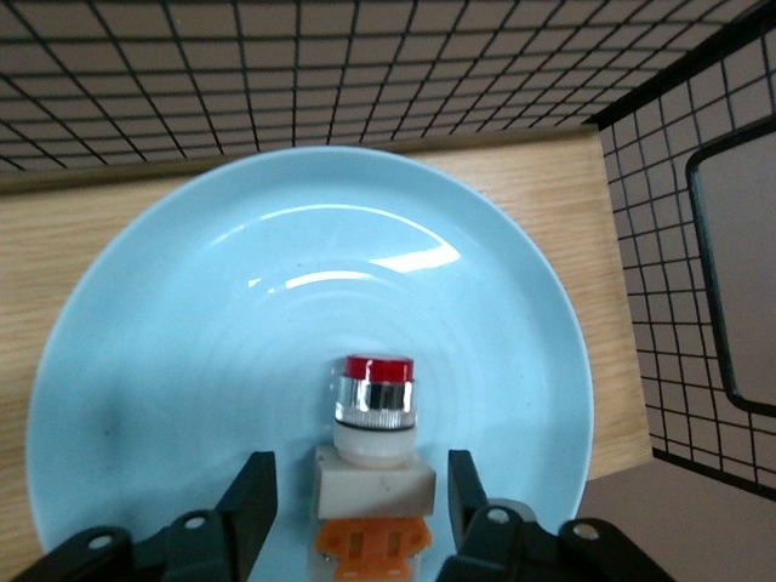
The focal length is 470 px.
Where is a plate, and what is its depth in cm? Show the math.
Position in the image: (200, 342)
Opposite edges: (40, 363), (587, 363)
Apparent span = 587 − 40 = 547 px
Physical span ≈ 20.5 cm
Depth = focal length × physical span / apparent span = 470 × 20.5 / 547 = 17.6 cm
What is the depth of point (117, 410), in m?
0.168
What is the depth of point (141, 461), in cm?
17.0
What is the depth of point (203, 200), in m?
0.170
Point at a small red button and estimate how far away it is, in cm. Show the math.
Position in the image: (376, 369)
Opposite edges: (346, 366), (412, 370)
Apparent span = √((412 − 346)² + (370 − 366)²) = 66 px
Physical span ≈ 2.6 cm
Depth = focal length × physical span / apparent span = 470 × 2.6 / 66 = 18.5 cm
